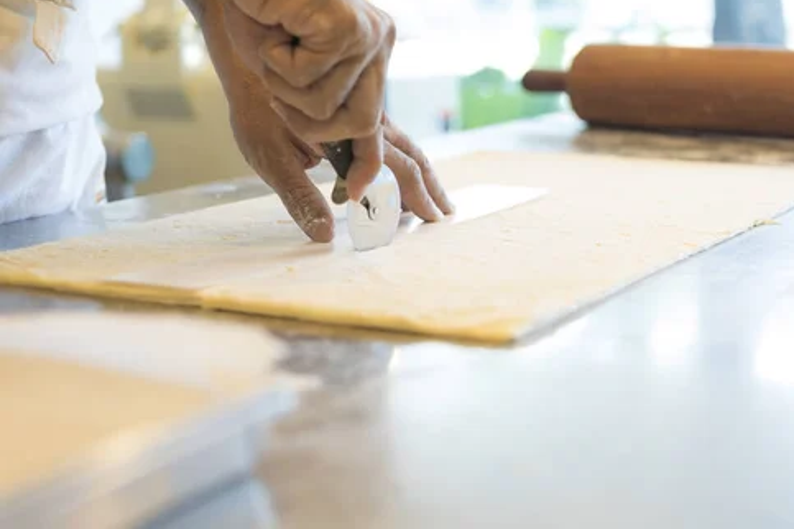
Which has the larger distance to the camera, the spot at pixel column 53, row 4 or the spot at pixel column 390, row 368?
The spot at pixel column 53, row 4 is further.
The dough cutter and the spot at pixel column 69, row 160: which one is nearer to the camera?
The dough cutter is nearer the lens.
how far away is the spot at pixel column 304, row 309 from the camera in this shot
I'd estimate 1.2 meters.
Estimate, in the real 3D scene, the distance from the dough cutter at column 370, row 206 to the spot at pixel column 53, row 4.
0.4 meters or so.
How far do you reckon the spot at pixel column 69, row 160 is from the spot at pixel column 304, row 309?
0.5 meters or so.
